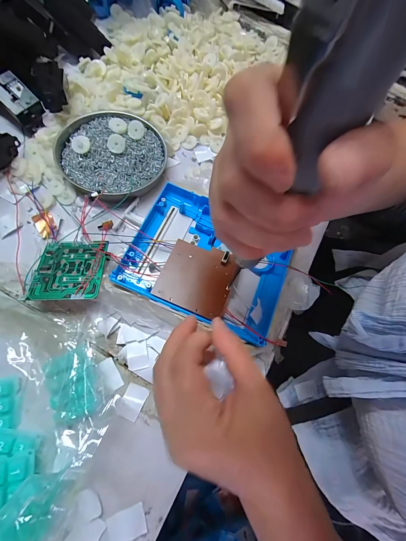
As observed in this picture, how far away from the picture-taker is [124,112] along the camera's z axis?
0.345 meters

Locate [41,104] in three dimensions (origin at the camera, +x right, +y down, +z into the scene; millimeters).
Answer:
(-212, -219, 326)

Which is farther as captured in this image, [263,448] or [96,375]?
[96,375]

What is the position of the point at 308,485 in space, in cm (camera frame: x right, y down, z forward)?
(7.1, 14.5, 16.6)

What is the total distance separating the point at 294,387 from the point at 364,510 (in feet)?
0.462

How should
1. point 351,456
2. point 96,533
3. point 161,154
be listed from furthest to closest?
point 161,154 → point 351,456 → point 96,533

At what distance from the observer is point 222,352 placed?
0.175 metres

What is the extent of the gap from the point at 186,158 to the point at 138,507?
0.396 metres

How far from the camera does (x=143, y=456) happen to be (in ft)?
0.720

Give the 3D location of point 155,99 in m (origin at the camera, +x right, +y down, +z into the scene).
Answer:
(-0.069, -0.248, 0.358)

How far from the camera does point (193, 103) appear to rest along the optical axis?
0.367 metres

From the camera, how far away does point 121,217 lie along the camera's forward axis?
0.306m

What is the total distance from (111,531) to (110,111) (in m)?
0.460

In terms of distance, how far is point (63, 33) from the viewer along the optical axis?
1.185ft

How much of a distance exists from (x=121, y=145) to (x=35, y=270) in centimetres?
19.7

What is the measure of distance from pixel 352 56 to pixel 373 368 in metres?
0.213

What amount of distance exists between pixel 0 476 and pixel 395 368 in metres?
0.298

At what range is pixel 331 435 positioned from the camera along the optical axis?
29.7 cm

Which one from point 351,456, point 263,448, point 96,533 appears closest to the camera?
point 263,448

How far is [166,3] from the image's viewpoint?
15.93 inches

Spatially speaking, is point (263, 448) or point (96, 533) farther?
point (96, 533)

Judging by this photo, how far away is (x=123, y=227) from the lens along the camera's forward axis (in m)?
0.305

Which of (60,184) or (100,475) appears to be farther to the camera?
(60,184)
